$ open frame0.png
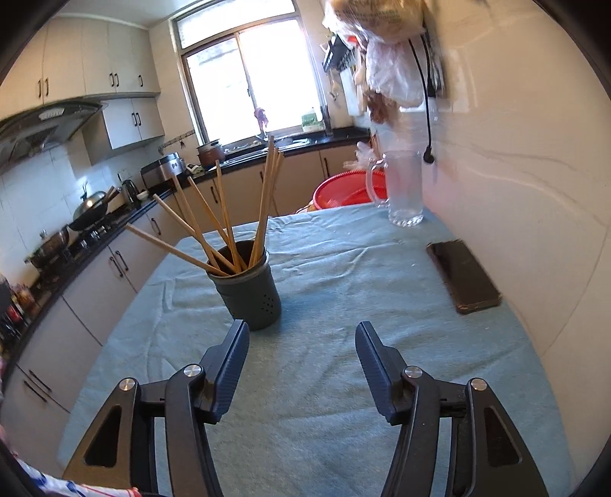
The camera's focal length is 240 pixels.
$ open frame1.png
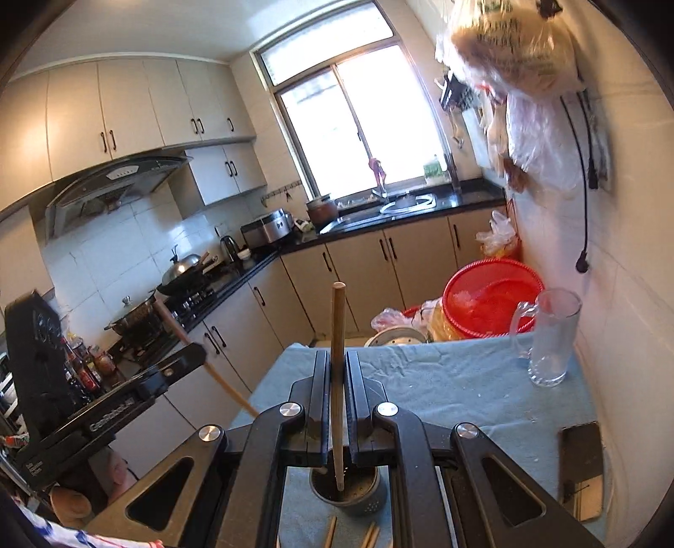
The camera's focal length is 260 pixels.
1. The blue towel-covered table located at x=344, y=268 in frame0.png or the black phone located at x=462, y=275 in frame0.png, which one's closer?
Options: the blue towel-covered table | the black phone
the black phone
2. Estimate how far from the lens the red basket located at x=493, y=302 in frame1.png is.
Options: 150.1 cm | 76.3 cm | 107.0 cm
76.3 cm
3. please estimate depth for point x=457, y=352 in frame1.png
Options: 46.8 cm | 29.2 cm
46.8 cm
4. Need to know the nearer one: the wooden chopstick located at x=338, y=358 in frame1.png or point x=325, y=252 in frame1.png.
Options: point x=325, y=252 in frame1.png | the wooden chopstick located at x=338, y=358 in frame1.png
the wooden chopstick located at x=338, y=358 in frame1.png
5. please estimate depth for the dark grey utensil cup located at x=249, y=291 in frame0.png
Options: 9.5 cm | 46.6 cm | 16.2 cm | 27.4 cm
27.4 cm
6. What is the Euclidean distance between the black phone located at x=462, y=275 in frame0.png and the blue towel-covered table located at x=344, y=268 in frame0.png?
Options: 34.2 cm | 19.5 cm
19.5 cm
